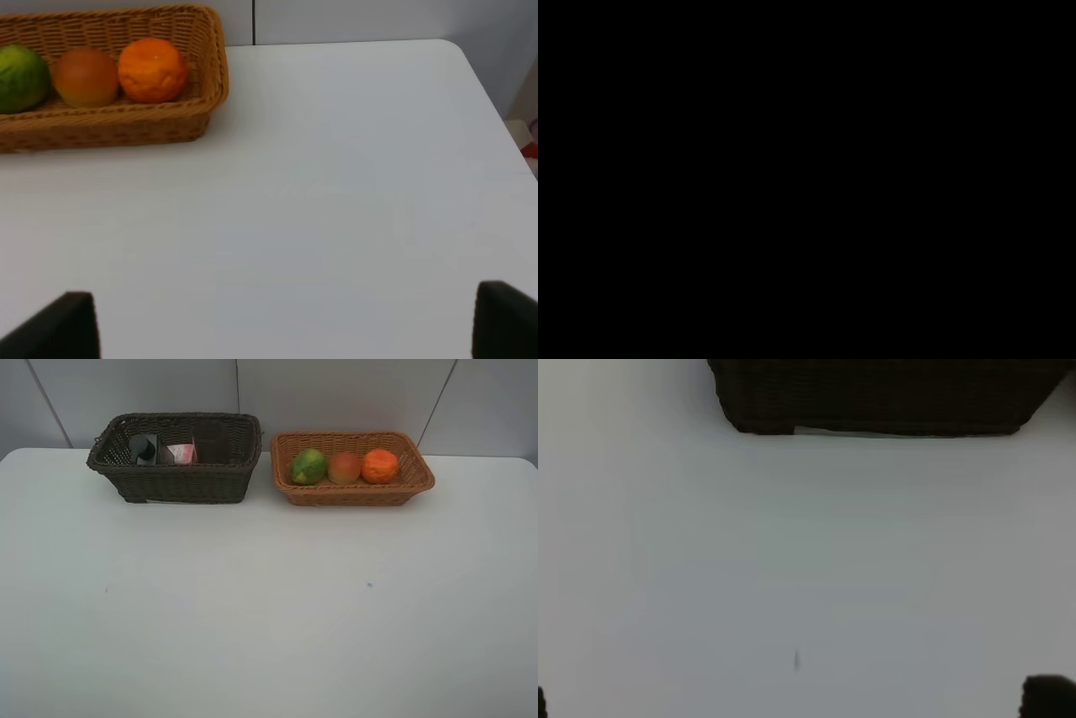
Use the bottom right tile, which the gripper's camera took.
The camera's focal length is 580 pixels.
### Left or right of the gripper: the dark basket located at (887, 390)?
right

### Estimate how much forward motion is left before the fingertips draw even with the dark basket located at (887, 390).
39.3 cm

